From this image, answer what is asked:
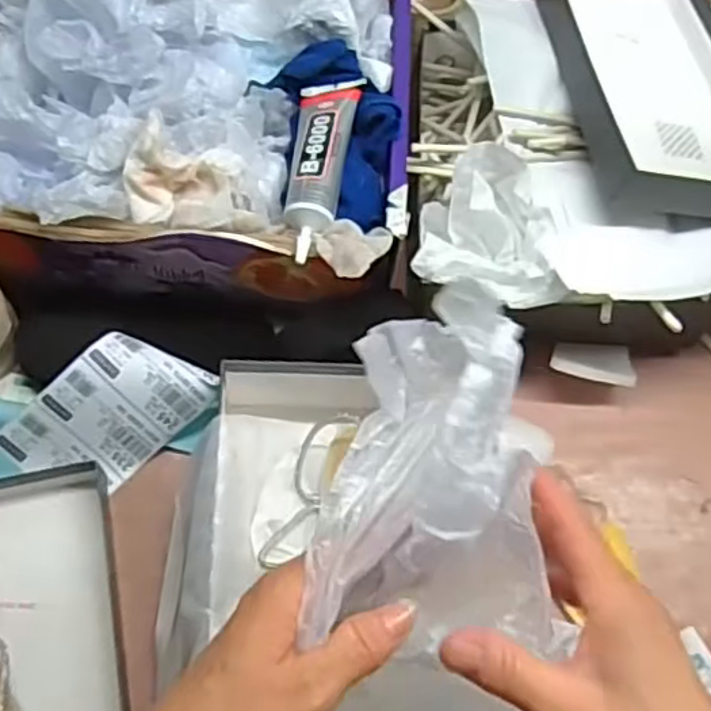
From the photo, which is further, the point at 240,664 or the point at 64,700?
the point at 64,700

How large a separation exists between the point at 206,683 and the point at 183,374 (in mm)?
355

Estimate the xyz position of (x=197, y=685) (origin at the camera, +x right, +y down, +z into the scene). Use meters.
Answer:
(-0.062, 0.128, 0.328)

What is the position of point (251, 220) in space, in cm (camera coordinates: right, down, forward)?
(-8.0, -10.4, 60.8)

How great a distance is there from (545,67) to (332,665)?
55.2 centimetres

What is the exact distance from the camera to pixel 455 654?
32.7 cm

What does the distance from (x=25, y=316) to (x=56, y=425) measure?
101 mm

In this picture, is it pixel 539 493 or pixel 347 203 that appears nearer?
pixel 539 493

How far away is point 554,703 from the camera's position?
0.33 meters

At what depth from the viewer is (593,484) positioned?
69.2cm

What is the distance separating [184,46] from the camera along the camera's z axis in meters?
0.69

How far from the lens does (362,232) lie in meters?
0.60

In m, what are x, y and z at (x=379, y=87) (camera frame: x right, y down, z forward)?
(0.021, -0.225, 0.664)

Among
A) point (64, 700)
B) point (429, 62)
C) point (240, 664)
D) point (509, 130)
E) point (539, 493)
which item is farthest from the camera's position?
point (429, 62)

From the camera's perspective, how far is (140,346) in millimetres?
650

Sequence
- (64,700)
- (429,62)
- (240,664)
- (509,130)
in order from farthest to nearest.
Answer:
(429,62) → (509,130) → (64,700) → (240,664)

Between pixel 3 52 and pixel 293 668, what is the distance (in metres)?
0.57

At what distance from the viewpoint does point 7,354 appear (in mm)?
678

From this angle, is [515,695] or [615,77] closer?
[515,695]

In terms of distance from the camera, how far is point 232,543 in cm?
56.3

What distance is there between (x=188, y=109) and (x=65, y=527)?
0.35 meters

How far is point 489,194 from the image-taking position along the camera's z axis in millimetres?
652

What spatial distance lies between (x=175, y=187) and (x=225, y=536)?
0.27 m
